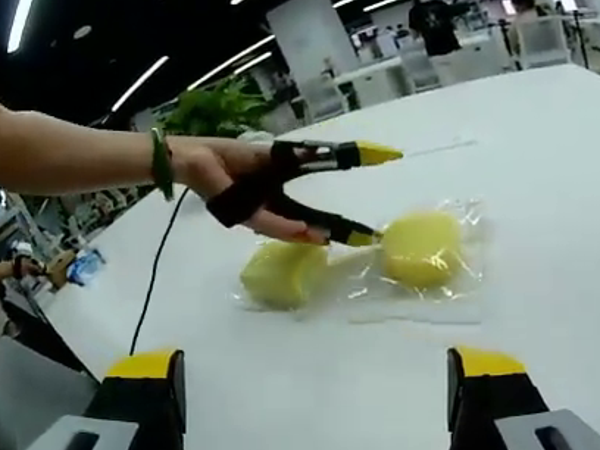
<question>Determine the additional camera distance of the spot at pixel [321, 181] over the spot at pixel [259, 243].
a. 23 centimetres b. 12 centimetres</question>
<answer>b</answer>
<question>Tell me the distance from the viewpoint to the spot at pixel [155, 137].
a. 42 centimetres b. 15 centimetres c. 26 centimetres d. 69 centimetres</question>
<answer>c</answer>
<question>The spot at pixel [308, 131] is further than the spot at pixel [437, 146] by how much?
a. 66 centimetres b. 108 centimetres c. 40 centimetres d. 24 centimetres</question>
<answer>a</answer>
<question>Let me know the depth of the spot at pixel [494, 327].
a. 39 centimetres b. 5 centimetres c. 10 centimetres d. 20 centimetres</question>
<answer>d</answer>
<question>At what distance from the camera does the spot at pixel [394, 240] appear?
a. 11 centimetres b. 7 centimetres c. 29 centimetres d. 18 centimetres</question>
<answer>c</answer>
